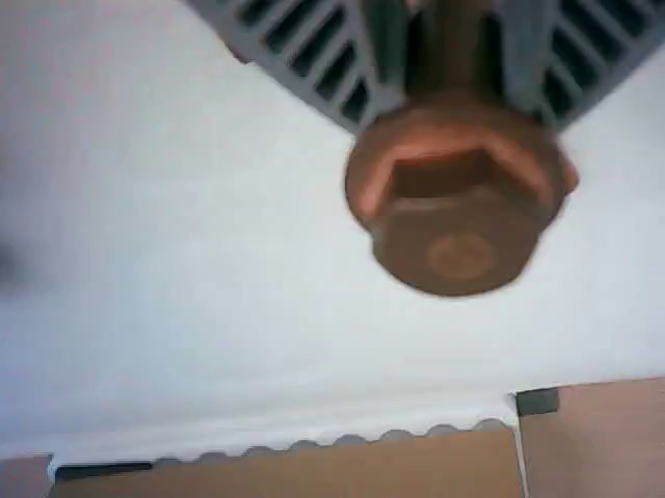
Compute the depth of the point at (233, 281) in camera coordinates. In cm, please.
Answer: 27.1
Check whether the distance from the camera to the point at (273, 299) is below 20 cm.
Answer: No.
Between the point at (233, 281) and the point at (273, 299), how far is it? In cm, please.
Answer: 2.6
